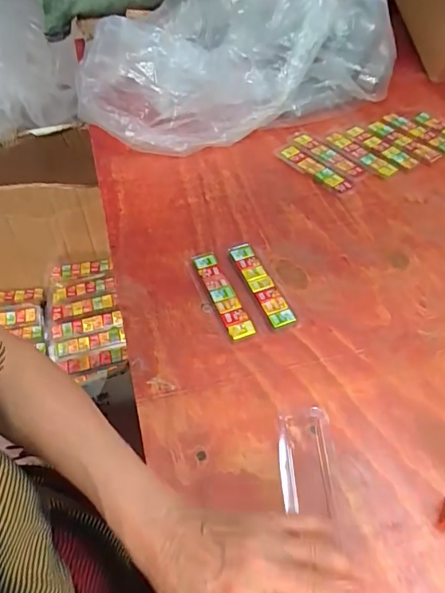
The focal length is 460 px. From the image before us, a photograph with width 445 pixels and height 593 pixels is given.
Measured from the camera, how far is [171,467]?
38.3cm

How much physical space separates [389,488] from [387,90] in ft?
2.05

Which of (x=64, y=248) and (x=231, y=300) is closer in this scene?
(x=231, y=300)

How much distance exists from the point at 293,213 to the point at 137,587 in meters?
0.44

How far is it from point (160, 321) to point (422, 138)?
49.3 cm

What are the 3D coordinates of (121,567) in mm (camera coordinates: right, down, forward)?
(-87, 232, 391)

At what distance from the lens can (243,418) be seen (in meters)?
0.41

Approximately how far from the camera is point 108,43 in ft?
2.13

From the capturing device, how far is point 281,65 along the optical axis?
0.64 meters

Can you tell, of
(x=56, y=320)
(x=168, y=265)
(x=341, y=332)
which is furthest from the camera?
(x=56, y=320)

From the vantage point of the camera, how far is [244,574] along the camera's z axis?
0.874ft

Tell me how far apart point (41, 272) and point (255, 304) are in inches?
21.14

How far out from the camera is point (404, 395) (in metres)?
0.43

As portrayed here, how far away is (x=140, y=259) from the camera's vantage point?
0.54 meters

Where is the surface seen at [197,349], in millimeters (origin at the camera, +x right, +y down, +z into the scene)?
(-25, 53, 456)

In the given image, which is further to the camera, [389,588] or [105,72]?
[105,72]

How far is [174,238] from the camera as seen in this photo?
55.7 cm

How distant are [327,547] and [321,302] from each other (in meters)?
0.26

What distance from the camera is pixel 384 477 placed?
380 mm

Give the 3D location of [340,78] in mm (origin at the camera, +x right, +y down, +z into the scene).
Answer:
(187, -344, 719)

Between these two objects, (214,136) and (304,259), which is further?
(214,136)

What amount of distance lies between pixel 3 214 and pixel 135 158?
0.26m

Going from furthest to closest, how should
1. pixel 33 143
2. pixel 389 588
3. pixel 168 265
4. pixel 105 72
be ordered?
pixel 33 143 → pixel 105 72 → pixel 168 265 → pixel 389 588
